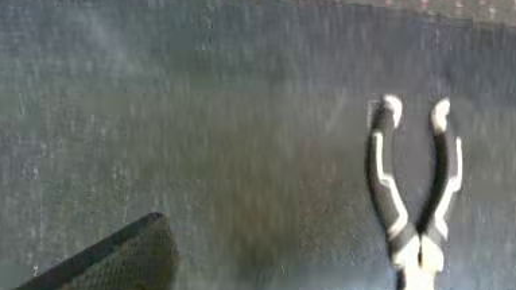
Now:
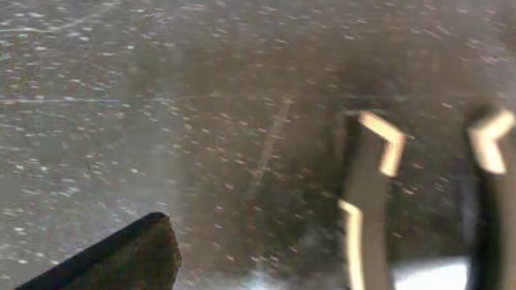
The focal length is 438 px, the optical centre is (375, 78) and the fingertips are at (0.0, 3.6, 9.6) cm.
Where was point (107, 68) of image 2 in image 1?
[260, 68]
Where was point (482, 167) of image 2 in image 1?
[437, 129]
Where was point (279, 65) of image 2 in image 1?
[341, 78]
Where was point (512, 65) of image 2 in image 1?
[449, 89]
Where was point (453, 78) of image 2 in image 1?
[422, 92]
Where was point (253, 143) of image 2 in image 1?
[328, 110]
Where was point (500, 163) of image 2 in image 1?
[445, 126]
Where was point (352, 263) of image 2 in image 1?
[377, 159]
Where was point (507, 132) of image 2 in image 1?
[448, 112]
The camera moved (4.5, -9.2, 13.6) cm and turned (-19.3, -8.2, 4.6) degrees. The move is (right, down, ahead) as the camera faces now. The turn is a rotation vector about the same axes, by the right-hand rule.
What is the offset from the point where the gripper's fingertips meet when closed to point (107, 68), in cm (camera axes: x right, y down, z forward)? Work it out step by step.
Match in image 1: (260, 68)
Lens distortion: small
Without the rotation = (260, 68) rotated by (19.3, 8.2, -4.6) degrees = (314, -77)
Shift in x = 314 - 107 = 207 px
Pixels from centre = 314 - 375 = -61 px
Depth = (focal length * move right - pixels from centre * move ahead) / shift = (438 * 4.5 - (-61) * 13.6) / 207 = (1971 - (-829.6)) / 207 = 2800.6 / 207 = 13.5 cm
Right of the camera = (x - centre x) * depth / focal length = (107 - 375) * 13.5 / 438 = -8.3 cm
Down from the camera = (y - centre y) * depth / focal length = (68 - 78) * 13.5 / 438 = -0.3 cm
Offset = (right, down, depth) - fingertips = (-8.3, -0.3, 13.5) - (0.0, 3.6, 9.6) = (-8.3, -3.9, 3.9) cm
Between the fingers? no
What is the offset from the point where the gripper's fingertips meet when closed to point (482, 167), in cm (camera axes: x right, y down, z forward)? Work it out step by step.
Match in image 1: (437, 129)
Lens distortion: small
Without the rotation = (437, 129) rotated by (19.3, 8.2, -4.6) degrees = (503, -29)
Shift in y = -29 - 167 = -196 px
Pixels from centre = -29 - 78 = -107 px
Depth = (focal length * move down - pixels from centre * move ahead) / shift = (438 * (-9.2) - (-107) * 13.6) / (-196) = (-4029.6 - (-1455.2)) / (-196) = -2574.4 / (-196) = 13.1 cm
Right of the camera = (x - centre x) * depth / focal length = (482 - 375) * 13.1 / 438 = 3.2 cm
Down from the camera = (y - centre y) * depth / focal length = (167 - 78) * 13.1 / 438 = 2.7 cm
Offset = (right, down, depth) - fingertips = (3.2, 2.7, 13.1) - (0.0, 3.6, 9.6) = (3.2, -0.9, 3.5) cm
Between the fingers? no
